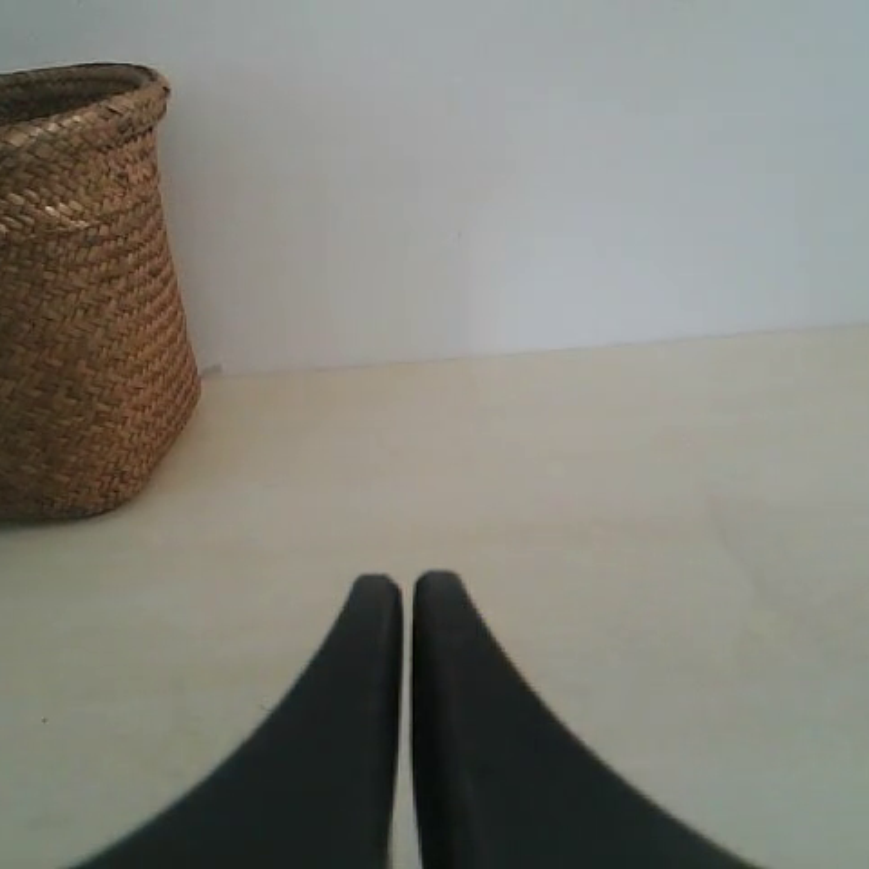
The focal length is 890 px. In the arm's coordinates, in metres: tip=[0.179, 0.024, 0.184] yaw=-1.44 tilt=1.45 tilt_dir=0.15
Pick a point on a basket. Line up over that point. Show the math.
Basket: pixel (11, 292)
Going straight down, the gripper lands: below the image
Error right in the image: about -0.203 m
Error up in the image: about 0.325 m
Image right, in the arm's axes = (cos(yaw), sin(yaw)) = (cos(-1.44), sin(-1.44)) = (0.130, -0.991)
Image up, in the arm's axes = (-sin(yaw), cos(yaw)) = (0.991, 0.130)
Move = error right * image right + error up * image up = -0.203 * (0.130, -0.991) + 0.325 * (0.991, 0.130) = (0.296, 0.243) m
New position = tip + move = (0.179, 0.024) + (0.296, 0.243) = (0.475, 0.267) m
Length of the move = sqrt(0.296^2 + 0.243^2) = 0.383 m
Lined up before moving (within 0.02 m)? 0.383 >= 0.02, so no
